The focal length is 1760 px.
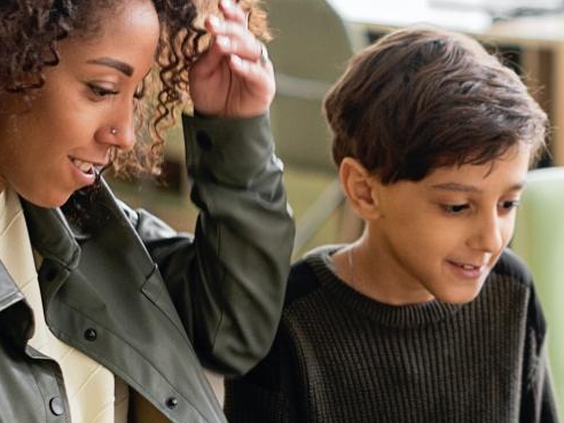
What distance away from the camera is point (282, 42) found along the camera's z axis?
359 cm

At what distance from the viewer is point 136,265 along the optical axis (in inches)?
55.3

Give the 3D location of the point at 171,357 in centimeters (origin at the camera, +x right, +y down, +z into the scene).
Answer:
(-9, 11, 138)

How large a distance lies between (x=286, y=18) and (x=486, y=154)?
83.0 inches

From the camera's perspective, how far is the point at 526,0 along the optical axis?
4246mm

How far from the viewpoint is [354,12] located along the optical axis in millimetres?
4263

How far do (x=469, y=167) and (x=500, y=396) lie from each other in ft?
0.78

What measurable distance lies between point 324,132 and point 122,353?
229 cm

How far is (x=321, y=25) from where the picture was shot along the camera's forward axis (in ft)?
11.5

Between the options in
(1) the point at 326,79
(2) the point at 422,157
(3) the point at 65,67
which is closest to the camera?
(3) the point at 65,67

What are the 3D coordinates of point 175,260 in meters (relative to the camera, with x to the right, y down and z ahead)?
(-0.09, 0.04, 1.47)

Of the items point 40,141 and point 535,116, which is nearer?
point 40,141

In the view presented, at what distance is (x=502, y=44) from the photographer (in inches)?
147

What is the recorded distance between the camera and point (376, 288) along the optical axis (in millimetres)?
1582

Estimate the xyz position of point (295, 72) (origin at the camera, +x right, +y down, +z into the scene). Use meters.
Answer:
(0.03, -0.28, 3.61)

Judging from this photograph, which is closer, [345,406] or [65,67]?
[65,67]

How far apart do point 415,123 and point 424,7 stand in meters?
2.93

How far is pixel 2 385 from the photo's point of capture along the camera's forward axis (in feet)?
4.16

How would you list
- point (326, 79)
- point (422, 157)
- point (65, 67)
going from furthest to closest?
point (326, 79)
point (422, 157)
point (65, 67)

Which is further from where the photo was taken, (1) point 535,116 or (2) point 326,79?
(2) point 326,79

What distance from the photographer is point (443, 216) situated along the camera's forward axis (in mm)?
1507

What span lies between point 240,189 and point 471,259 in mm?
221

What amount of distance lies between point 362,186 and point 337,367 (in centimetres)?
16
